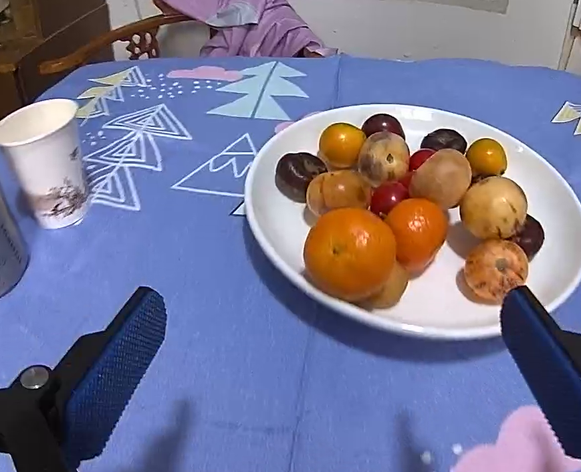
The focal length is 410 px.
Range to point (208, 48)?
(A) 1020 mm (B) 2192 mm (C) 4709 mm
A
Which one is closer to the lens, point (122, 184) or point (55, 448), in this image?
(A) point (55, 448) (B) point (122, 184)
A
Estimate the distance from the camera to point (111, 394).
(A) 30 mm (B) 137 mm (C) 50 mm (D) 83 mm
D
Has point (559, 428) got more than 200 mm of space between it and the camera?
(A) Yes (B) No
B
How far back from the lens is point (122, 422)?
(A) 195 mm (B) 69 mm (C) 98 mm (D) 138 mm
A
I want to know how far point (143, 144) is from the camera.
(A) 596 mm (B) 241 mm (C) 936 mm (D) 379 mm
D
